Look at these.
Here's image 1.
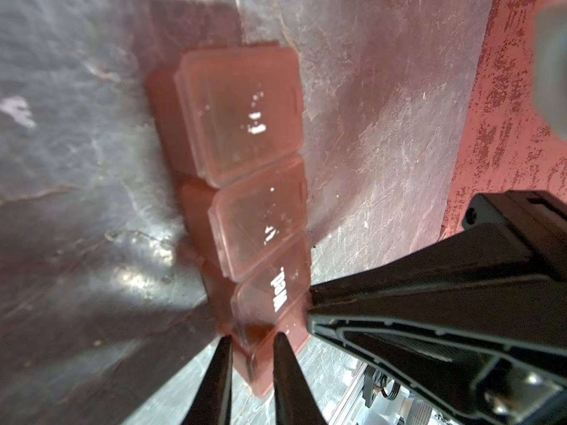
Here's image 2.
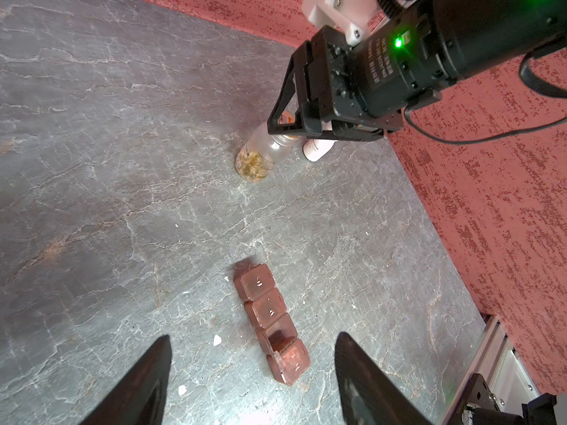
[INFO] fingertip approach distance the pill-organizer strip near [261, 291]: 5.5 inches
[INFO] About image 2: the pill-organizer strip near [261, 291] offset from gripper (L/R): 0.5 inches to the right
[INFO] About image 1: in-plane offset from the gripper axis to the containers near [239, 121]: 0.1 inches to the left; 3.1 inches up
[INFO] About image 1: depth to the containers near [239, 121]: 2.4 inches
